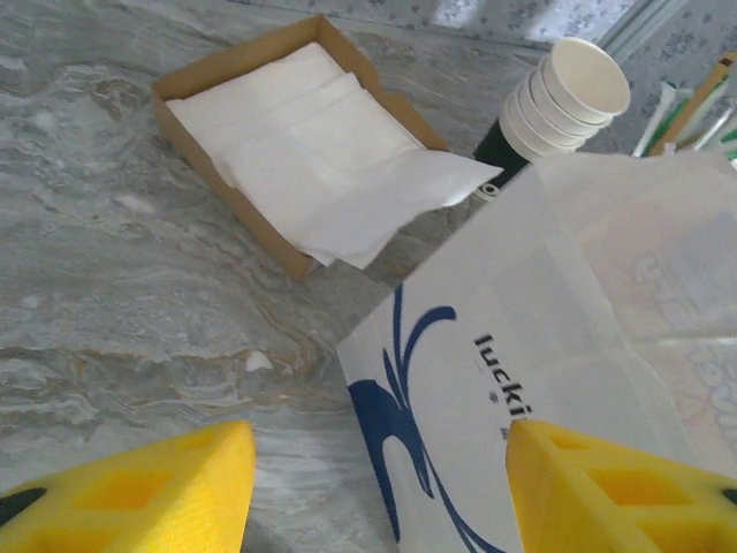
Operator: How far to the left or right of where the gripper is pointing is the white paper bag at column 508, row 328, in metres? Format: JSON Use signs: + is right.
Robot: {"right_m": 0.055}
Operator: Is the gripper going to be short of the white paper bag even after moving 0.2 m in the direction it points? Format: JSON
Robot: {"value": false}
